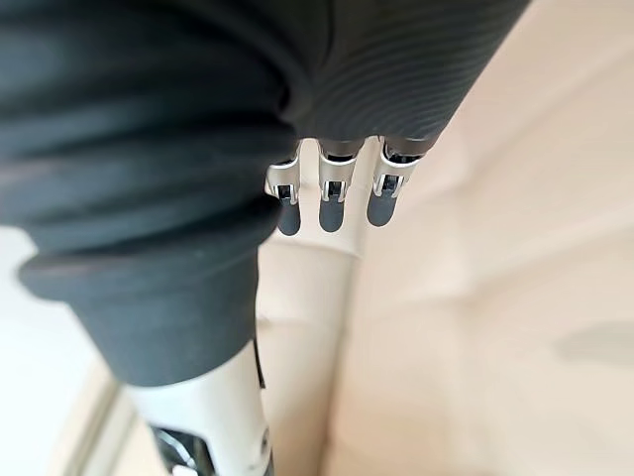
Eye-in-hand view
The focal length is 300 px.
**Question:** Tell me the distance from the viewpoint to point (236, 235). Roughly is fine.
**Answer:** 0.06 m

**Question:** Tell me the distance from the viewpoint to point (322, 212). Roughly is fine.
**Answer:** 0.18 m

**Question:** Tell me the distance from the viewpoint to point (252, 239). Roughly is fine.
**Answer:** 0.06 m

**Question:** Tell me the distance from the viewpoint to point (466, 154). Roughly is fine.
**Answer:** 0.40 m

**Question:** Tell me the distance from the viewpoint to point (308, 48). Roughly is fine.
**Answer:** 0.05 m

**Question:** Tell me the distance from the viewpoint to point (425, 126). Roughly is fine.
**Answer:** 0.08 m

